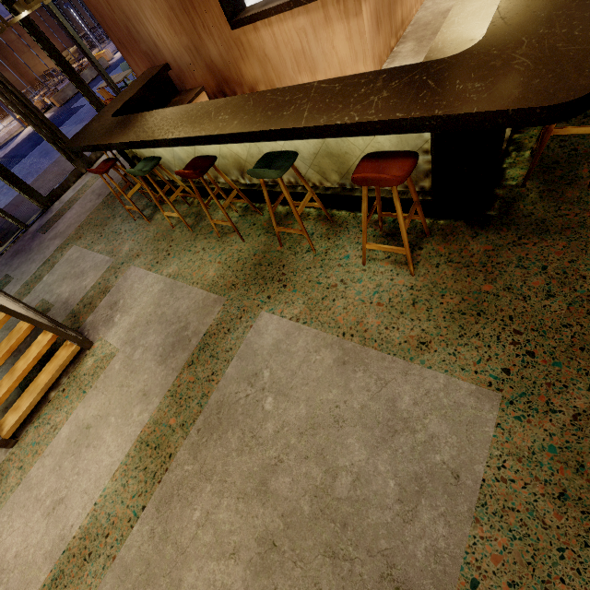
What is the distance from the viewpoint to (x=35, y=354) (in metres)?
3.38

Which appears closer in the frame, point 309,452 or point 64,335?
point 309,452

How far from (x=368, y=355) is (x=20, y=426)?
393 cm

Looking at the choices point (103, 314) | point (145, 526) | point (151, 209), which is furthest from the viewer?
point (151, 209)

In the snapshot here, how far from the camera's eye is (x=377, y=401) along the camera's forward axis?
6.86 feet

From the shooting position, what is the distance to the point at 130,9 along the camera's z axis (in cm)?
537

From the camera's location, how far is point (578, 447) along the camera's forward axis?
5.25 ft

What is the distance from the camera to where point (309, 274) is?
2939 mm

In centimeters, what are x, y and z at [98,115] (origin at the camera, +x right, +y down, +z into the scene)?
(-310, -282, 464)

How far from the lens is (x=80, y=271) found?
15.5ft

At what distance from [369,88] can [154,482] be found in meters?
3.39

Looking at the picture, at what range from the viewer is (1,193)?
11047mm

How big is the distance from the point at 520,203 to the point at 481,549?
8.18 ft

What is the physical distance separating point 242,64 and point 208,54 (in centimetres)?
74

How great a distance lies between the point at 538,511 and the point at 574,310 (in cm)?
124

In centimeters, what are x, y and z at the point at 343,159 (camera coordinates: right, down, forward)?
(46, -128, 280)

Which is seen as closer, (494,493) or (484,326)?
(494,493)

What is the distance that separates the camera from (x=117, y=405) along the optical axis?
117 inches

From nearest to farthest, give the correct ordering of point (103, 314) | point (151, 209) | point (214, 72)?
point (103, 314)
point (151, 209)
point (214, 72)

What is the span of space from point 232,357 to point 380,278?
5.00ft

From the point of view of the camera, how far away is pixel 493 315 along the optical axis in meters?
2.11

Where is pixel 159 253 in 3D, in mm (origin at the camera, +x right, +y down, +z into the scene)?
(-1914, -590, 4152)

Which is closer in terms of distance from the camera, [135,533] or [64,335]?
[135,533]
